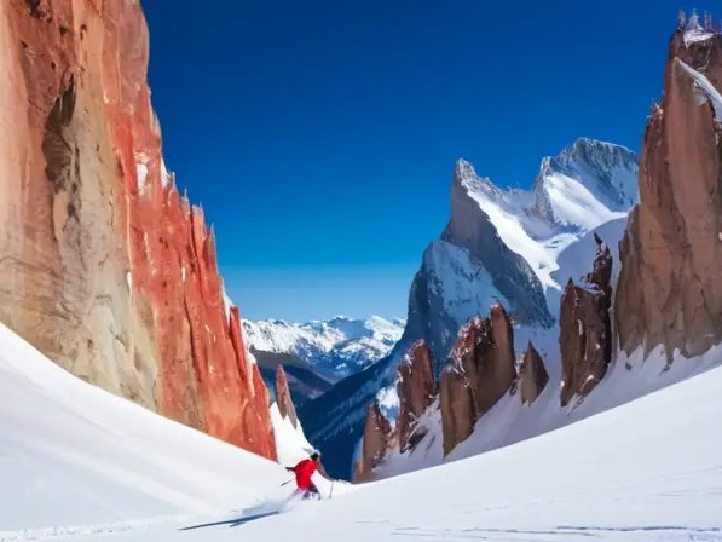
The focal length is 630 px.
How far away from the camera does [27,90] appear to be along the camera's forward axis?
72.5 feet

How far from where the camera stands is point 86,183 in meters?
24.3

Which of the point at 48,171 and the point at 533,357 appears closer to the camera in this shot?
the point at 48,171

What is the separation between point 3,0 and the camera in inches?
839

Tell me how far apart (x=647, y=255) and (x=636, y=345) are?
8552 millimetres

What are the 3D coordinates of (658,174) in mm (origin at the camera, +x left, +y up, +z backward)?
(-25051, 8088, -52487)

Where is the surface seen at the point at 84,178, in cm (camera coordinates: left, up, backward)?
(1037, 347, -2413)

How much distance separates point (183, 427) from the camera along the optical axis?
19.4 m

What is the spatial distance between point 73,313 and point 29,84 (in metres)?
8.06

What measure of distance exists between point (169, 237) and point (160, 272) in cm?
406

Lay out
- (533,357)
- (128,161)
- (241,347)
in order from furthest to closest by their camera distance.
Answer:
1. (533,357)
2. (241,347)
3. (128,161)

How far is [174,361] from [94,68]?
1551 centimetres

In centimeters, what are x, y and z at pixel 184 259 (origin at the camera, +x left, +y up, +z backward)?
(1146, 74, -4162)

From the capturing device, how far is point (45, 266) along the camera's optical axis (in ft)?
70.7

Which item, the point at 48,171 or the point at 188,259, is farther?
the point at 188,259

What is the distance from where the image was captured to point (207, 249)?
50.1 meters

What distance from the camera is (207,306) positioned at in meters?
45.4

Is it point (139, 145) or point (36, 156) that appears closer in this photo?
point (36, 156)

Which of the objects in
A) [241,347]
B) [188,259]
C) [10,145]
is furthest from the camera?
[241,347]

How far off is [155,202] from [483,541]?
3365 centimetres

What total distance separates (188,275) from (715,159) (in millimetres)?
40388

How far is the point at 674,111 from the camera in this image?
5081 cm

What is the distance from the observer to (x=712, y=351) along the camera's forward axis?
45.1 meters
